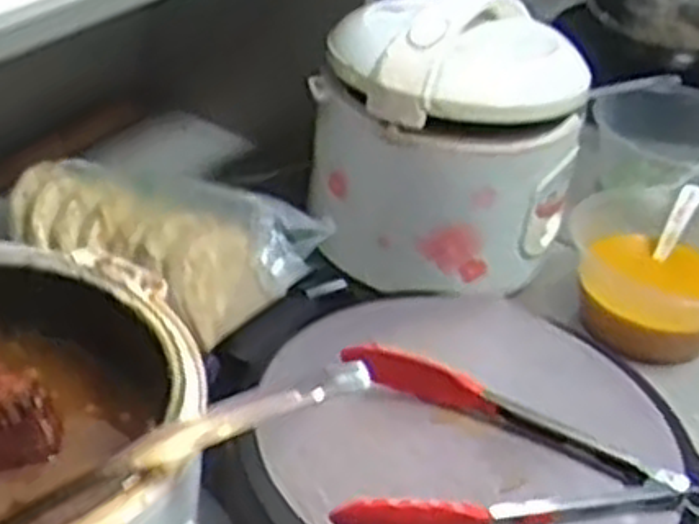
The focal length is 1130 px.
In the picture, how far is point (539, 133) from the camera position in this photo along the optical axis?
91.6 cm

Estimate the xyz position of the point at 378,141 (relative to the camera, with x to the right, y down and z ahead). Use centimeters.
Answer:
(2.3, -9.5, 88.8)

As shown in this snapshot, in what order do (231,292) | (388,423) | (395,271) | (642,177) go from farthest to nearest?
(642,177)
(395,271)
(231,292)
(388,423)

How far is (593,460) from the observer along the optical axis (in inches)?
28.41

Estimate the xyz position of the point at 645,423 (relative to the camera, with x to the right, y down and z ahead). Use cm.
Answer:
(21.3, 11.6, 81.7)

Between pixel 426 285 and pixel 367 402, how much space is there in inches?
9.45

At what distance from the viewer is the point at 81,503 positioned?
53.3cm

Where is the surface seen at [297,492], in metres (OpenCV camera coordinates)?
(-0.032, 0.139, 0.682)

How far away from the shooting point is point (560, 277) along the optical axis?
0.978 meters

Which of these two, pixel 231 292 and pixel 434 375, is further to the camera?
pixel 231 292

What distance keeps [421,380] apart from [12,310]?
268 mm

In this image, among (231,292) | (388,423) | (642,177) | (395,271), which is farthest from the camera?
(642,177)

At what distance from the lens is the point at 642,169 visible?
3.731 ft

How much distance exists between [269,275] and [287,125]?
0.413 meters

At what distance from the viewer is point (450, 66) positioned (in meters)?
1.033

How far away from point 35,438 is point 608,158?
0.701m

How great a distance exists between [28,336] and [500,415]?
0.303 m

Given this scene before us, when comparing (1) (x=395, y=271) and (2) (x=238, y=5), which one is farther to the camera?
(2) (x=238, y=5)

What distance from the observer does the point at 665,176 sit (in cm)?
113.4

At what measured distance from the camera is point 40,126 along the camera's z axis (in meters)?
1.101

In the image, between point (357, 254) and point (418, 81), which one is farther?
point (357, 254)

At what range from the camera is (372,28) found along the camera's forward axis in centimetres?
89.5

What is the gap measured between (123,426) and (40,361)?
2.73 inches
